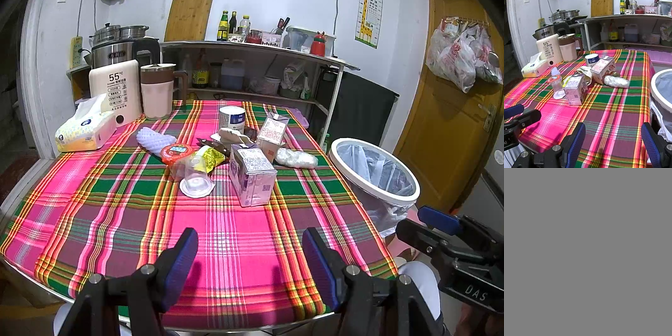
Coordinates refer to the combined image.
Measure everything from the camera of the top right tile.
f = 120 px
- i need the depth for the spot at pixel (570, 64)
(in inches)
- Roughly 21.7 inches from the viewpoint.
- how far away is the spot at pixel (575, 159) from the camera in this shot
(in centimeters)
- About 7.9 centimeters.
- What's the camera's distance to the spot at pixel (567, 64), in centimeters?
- About 55.7 centimeters.
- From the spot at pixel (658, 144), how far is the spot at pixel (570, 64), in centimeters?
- Just about 52.4 centimeters.
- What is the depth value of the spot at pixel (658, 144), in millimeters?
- I'd say 67 millimeters.
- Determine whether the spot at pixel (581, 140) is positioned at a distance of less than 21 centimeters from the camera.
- yes
